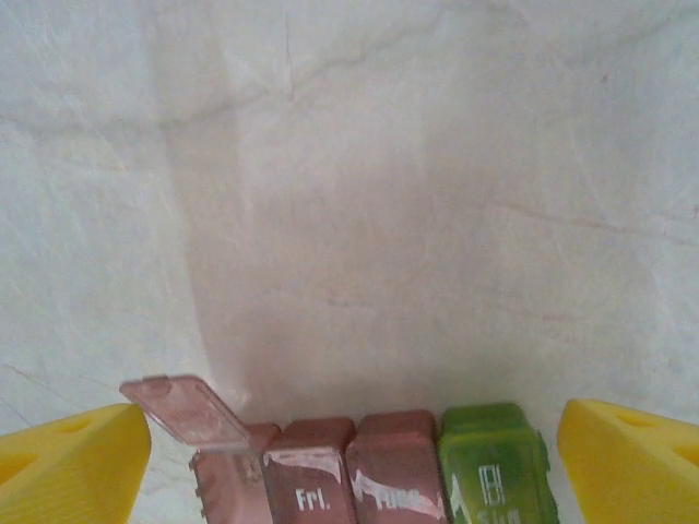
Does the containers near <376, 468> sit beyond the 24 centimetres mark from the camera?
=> no
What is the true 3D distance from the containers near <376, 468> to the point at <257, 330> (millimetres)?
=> 63 millimetres
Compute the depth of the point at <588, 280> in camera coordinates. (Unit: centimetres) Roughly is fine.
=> 13 centimetres
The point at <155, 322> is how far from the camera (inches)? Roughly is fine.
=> 7 inches
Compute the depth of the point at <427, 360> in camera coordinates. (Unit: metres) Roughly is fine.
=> 0.15 metres
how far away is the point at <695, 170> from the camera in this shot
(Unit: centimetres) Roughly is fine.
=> 12 centimetres
